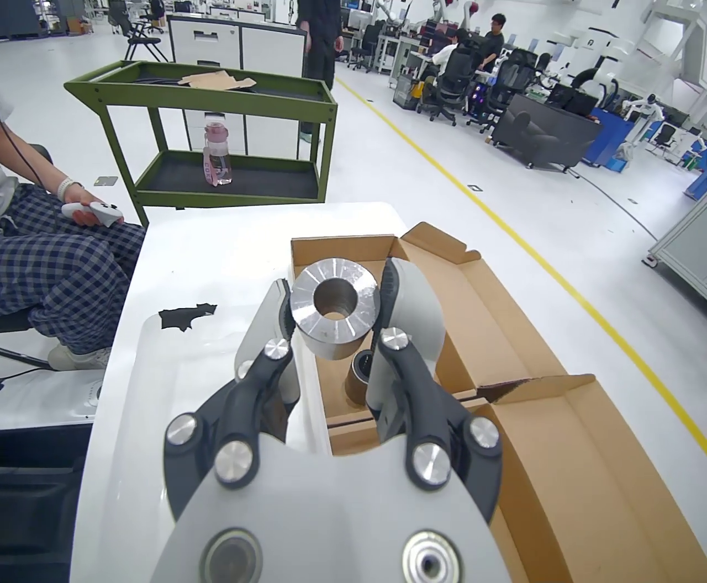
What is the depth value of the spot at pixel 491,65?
Roughly 131.9 inches.
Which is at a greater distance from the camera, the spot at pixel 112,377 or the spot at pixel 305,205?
The spot at pixel 305,205 is deeper.
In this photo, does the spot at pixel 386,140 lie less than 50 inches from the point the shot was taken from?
No
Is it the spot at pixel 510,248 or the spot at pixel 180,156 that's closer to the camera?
The closer one is the spot at pixel 180,156.
